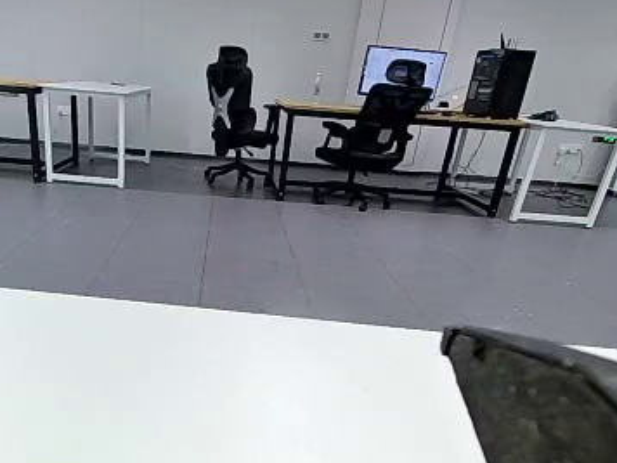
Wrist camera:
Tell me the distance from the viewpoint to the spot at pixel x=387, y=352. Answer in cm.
About 40.2 centimeters.

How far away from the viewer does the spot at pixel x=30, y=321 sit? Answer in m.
That's 0.365 meters.

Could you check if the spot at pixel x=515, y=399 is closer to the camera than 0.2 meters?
yes

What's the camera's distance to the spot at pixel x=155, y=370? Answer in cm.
Around 33.3 centimeters.

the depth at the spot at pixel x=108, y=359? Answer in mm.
Looks like 334 millimeters.

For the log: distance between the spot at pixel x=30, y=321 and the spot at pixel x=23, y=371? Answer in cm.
Roughly 6.8 centimeters in a straight line.

